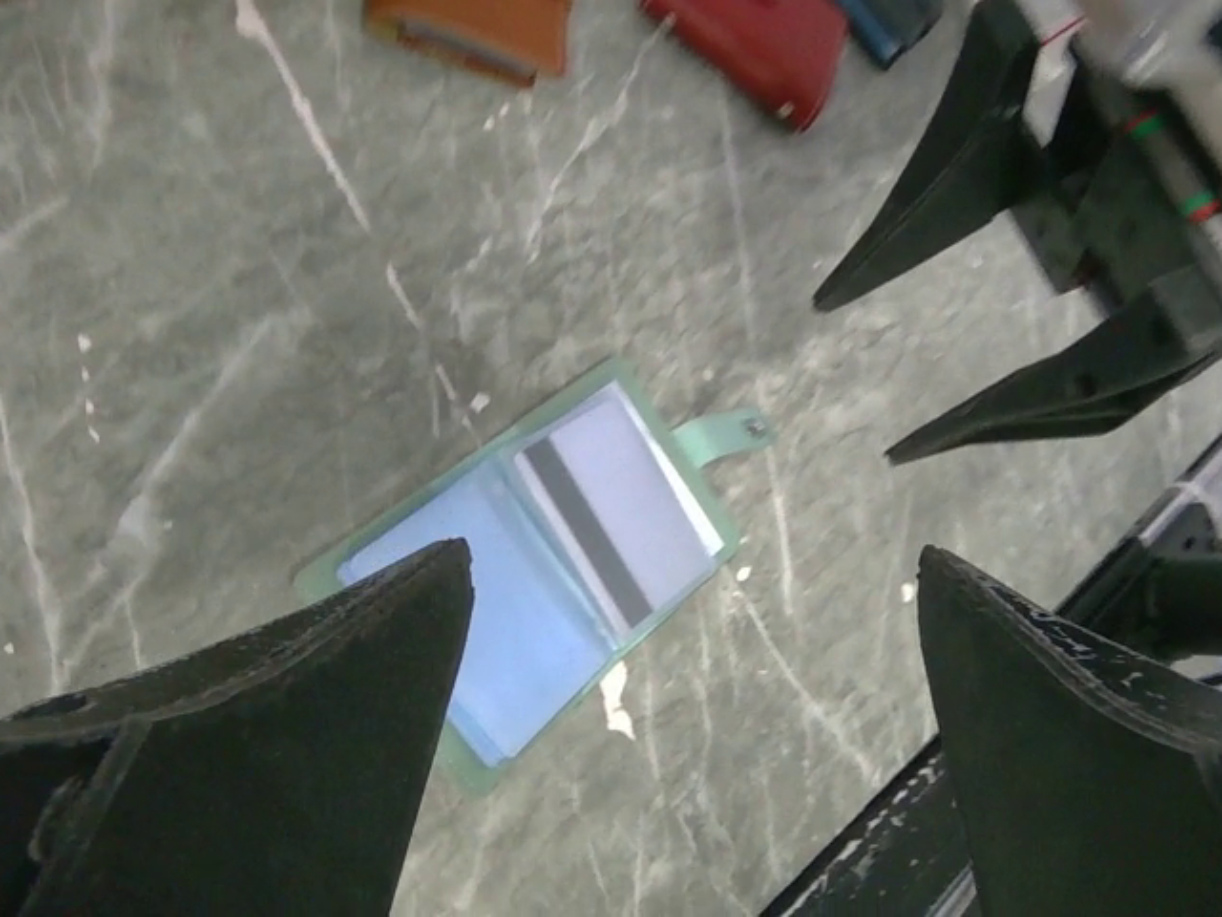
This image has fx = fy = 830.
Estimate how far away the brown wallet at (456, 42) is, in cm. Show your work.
True span ≈ 6.9 cm
Edges: (396, 42), (566, 42)
Span in pixels = 566 - 396 = 170 px
Depth = focal length * true span / span in pixels = 830 * 6.9 / 170 = 33.7 cm
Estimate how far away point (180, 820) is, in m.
0.070
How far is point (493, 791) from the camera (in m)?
0.311
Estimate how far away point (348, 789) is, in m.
0.102
